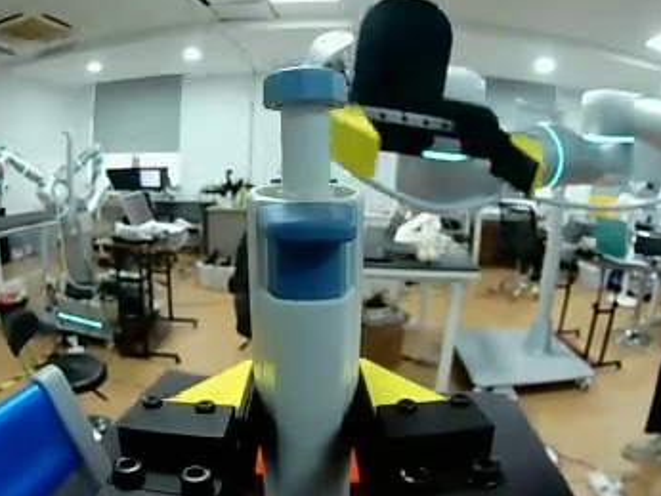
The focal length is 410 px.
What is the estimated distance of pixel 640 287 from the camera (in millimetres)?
2764

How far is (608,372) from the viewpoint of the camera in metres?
2.114

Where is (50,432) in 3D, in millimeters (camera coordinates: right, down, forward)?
(-183, 130, 205)

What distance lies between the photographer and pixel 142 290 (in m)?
2.536

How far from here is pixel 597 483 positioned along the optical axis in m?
1.190

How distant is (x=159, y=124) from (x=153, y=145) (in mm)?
322

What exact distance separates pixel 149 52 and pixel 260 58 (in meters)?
1.352

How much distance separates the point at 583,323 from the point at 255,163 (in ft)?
14.383

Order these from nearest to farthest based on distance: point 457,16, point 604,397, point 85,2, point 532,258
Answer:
point 604,397, point 85,2, point 457,16, point 532,258

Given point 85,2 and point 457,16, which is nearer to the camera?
point 85,2

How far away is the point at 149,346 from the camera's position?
95.54 inches

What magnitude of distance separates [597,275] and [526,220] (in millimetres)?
1281

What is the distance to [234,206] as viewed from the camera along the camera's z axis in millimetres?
3966

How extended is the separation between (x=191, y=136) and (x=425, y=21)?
564.6 cm

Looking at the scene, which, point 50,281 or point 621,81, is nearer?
point 50,281

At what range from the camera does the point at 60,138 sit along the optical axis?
4.818 metres

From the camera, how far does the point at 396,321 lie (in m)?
2.422

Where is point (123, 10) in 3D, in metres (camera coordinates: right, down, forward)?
(-1.816, -2.079, 2.784)

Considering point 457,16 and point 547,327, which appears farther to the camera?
point 457,16

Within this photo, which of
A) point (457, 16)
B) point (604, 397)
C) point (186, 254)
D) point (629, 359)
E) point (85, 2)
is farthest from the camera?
point (186, 254)

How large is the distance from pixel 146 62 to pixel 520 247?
484.7cm

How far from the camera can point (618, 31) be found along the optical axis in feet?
8.803

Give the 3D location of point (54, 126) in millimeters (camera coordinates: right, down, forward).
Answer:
(-3964, -1681, 4663)
